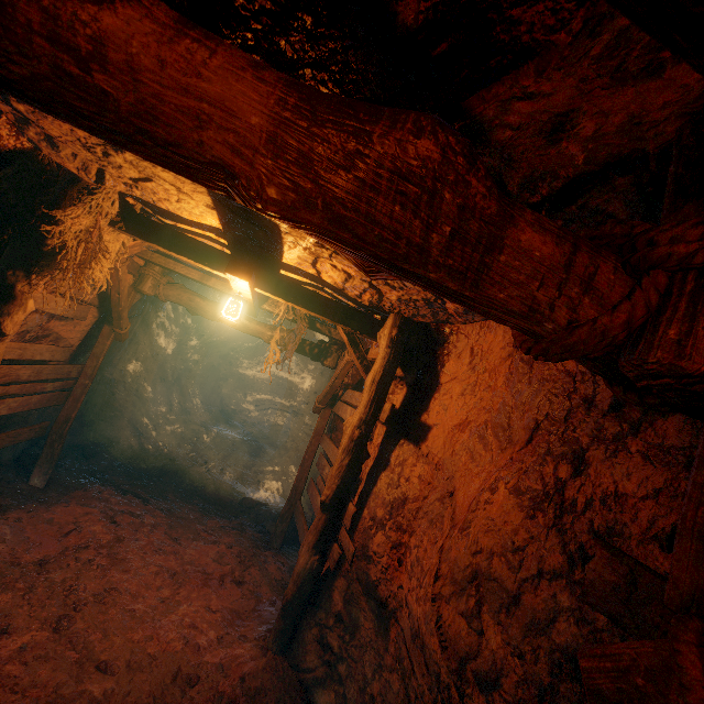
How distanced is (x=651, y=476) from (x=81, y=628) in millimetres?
5246

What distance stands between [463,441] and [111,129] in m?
3.54

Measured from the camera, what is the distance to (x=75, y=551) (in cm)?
471

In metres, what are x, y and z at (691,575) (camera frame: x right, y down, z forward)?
(0.98, 0.65, 1.02)

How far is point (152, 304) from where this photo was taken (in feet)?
28.4

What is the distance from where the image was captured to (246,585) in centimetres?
536

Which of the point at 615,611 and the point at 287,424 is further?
the point at 287,424

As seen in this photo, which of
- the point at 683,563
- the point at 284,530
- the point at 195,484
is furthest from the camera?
the point at 195,484

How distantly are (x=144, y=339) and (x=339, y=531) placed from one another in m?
7.73

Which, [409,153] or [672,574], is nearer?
[409,153]

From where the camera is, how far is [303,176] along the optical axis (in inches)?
33.5

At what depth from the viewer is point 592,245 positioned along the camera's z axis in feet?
3.49

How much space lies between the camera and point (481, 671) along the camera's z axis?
2162 millimetres

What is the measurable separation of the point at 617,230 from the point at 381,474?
3.75m

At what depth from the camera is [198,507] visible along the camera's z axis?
7.34m

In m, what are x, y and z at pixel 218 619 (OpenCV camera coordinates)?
(-1.70, 3.42, 4.49)

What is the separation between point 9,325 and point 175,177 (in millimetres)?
2418

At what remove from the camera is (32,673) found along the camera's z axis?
3098 mm

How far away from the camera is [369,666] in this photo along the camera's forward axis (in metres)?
3.55

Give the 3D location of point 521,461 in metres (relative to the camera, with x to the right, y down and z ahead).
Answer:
(1.26, 0.81, 2.60)

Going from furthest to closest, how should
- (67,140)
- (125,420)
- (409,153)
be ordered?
(125,420), (67,140), (409,153)

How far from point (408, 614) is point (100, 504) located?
5.35 metres

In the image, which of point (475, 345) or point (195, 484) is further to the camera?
point (195, 484)
